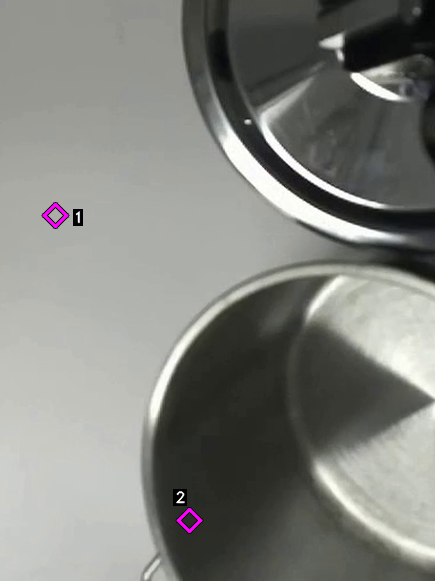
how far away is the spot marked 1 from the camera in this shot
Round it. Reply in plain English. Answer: In camera coordinates, the spot marked 1 has a depth of 28 cm.
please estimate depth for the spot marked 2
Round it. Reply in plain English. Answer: The spot marked 2 lies at roughly 19 cm from the camera.
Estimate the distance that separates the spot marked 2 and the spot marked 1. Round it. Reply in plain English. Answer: The 3D distance between the spot marked 2 and the spot marked 1 comes to 12 cm.
